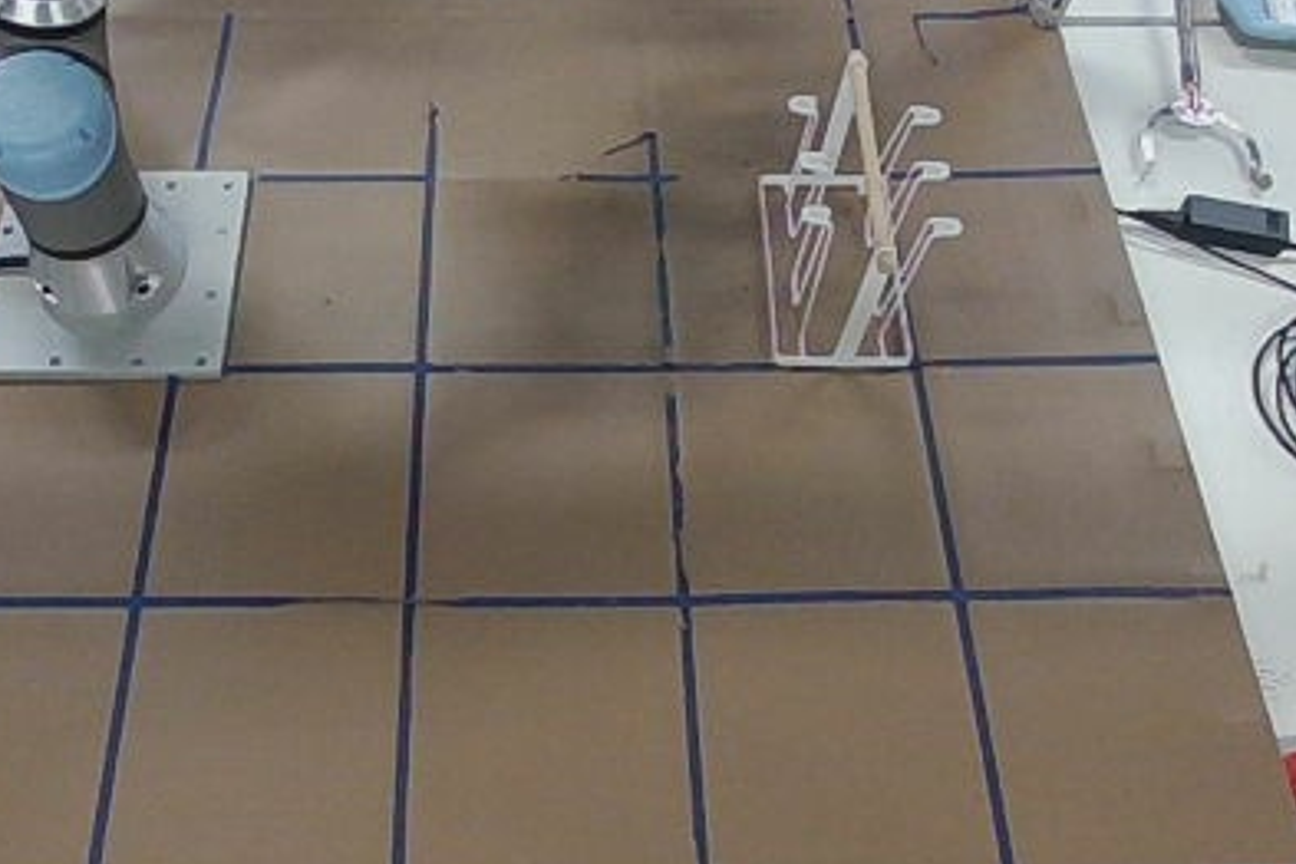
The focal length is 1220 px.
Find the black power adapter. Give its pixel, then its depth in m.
(1251, 225), 1.336 m
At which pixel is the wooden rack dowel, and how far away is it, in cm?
(882, 235), 102.1 cm
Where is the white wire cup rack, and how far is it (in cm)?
(842, 258), 123.2 cm
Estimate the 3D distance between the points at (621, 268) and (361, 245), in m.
0.27
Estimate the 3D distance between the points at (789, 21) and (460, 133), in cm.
41.2
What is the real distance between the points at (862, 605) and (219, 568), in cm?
56.5
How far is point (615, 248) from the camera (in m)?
1.25
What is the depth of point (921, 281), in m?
1.22
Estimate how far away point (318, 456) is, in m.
1.13
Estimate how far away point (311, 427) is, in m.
1.15
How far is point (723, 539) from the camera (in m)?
1.09
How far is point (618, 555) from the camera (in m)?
1.08
